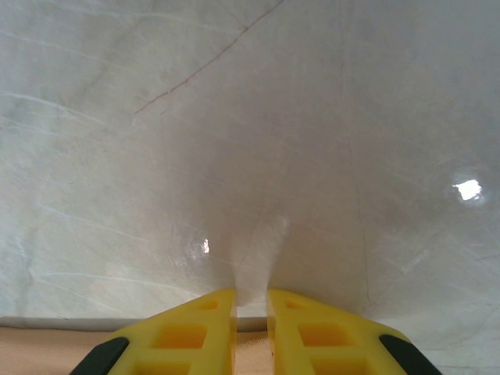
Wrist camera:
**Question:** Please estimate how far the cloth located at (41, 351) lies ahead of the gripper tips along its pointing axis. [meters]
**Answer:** 0.016

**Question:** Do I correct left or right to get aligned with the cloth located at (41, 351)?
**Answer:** left

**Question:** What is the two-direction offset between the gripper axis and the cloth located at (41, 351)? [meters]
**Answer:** left by 0.087 and down by 0.045

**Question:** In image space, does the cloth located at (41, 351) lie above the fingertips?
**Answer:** no

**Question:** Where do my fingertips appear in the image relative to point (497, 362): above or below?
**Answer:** above

